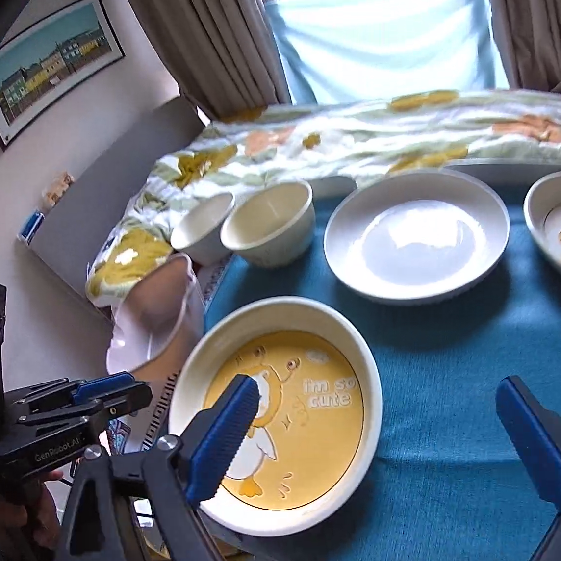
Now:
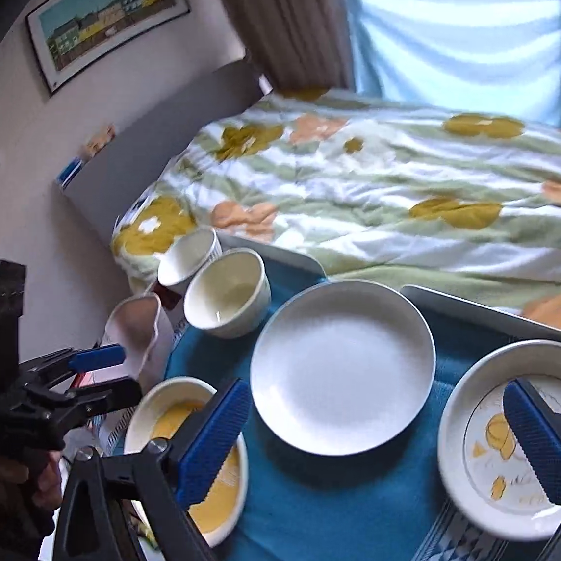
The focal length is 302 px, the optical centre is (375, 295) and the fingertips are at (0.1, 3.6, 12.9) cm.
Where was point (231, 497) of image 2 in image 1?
[353, 418]
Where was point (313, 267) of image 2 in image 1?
[347, 187]
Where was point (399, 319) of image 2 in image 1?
[453, 192]
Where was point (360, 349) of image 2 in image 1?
[428, 222]
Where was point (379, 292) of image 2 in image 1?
[427, 176]
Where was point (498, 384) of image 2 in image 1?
[551, 210]
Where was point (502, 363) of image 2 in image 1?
[547, 192]
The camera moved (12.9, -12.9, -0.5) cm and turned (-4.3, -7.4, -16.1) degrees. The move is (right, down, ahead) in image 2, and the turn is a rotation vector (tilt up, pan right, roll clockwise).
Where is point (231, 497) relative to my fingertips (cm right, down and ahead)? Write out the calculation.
Match in image 1: (353, 418)
Lens distortion: too large to triangulate
Estimated depth ≈ 22.1 cm
Right of the camera ≈ -14.1 cm
Down from the camera ≈ 19.8 cm
Offset = (right, down, depth) − fingertips = (-14.1, 19.8, 22.1) − (0.1, 3.6, 12.9) = (-14.2, 16.2, 9.2) cm
If I closed now, would that point be between the fingertips? no
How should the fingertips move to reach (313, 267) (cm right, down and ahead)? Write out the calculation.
Match in image 1: (347, 187)
Lens distortion: small
With the camera's turn undone = (347, 187) rotated by (4.3, 7.4, 16.1) degrees = (421, 162)
Disparity in x = 421 − 313 = 108 px
Pixels from centre = 421 − 375 = 46 px
Depth = (focal length × move right − pixels from centre × move ahead) / disparity = (302 × 12.9 − 46 × (-0.5)) / 108 = (3895.8 − (-23)) / 108 = 3918.8 / 108 = 36.3 cm
Right of the camera ≈ -7.6 cm
Down from the camera ≈ -3.5 cm
Offset = (right, down, depth) − fingertips = (-7.6, -3.5, 36.3) − (0.1, 3.6, 12.9) = (-7.7, -7.1, 23.4) cm
If I closed now, would that point be between the fingertips? no
